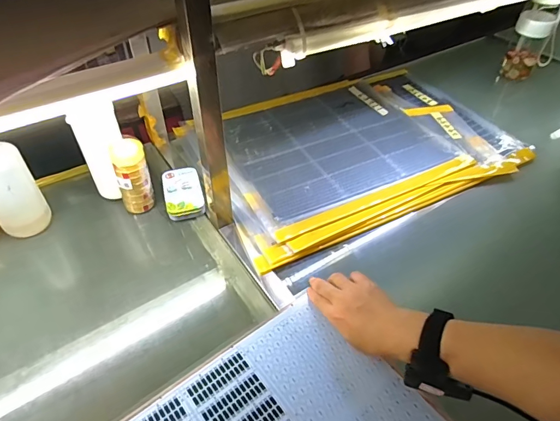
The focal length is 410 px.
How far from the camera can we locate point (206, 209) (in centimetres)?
68.4

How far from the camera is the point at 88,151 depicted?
0.65 meters

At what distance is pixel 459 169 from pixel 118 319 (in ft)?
2.09

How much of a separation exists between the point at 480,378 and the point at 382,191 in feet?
1.26

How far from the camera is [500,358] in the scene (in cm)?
36.3

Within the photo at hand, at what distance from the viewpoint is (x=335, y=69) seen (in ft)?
5.86

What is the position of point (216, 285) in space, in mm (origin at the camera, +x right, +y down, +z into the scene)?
(-91, 108, 587)

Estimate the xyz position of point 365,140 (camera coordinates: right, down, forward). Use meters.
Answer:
(0.178, -0.144, 0.840)

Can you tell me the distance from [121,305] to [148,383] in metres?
0.12

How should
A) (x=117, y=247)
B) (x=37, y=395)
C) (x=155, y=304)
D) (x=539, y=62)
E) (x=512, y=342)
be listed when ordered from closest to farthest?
(x=512, y=342)
(x=37, y=395)
(x=155, y=304)
(x=117, y=247)
(x=539, y=62)

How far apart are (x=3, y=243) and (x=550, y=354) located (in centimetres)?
75.0

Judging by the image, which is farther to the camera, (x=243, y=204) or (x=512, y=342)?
(x=243, y=204)

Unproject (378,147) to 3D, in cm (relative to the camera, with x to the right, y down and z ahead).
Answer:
(19.8, -12.6, 81.6)

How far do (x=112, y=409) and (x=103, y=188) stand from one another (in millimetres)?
365

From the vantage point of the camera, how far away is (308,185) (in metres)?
0.73

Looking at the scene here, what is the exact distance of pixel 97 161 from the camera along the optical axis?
0.67 m

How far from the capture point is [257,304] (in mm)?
566

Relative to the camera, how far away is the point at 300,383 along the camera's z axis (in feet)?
1.60

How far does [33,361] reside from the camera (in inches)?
19.75

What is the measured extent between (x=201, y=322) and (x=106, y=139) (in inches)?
13.07

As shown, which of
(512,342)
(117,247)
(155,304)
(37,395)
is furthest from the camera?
(117,247)

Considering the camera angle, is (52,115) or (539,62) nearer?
(52,115)

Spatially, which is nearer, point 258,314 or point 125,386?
point 125,386
